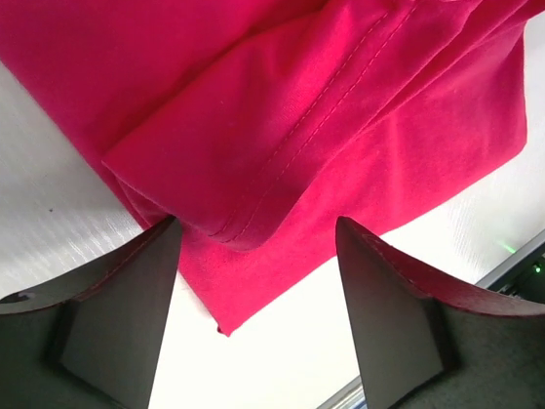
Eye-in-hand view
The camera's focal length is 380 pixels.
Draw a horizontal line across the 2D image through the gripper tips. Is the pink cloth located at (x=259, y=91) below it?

no

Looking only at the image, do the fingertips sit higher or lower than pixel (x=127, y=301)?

higher

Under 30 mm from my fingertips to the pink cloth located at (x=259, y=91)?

no

